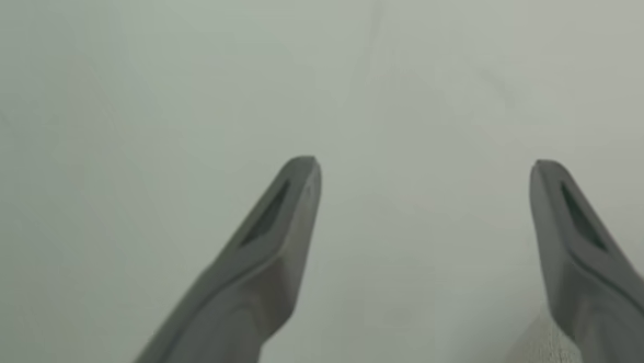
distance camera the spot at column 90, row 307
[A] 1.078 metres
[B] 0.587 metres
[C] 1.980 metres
B
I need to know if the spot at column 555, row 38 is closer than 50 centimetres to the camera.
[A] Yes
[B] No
A
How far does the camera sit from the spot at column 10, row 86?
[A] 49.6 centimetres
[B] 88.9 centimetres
A
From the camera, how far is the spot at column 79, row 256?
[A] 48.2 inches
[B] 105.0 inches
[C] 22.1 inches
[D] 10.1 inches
C
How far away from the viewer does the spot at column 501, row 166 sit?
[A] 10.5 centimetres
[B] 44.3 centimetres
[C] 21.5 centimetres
B
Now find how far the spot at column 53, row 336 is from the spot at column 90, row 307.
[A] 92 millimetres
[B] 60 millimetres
B
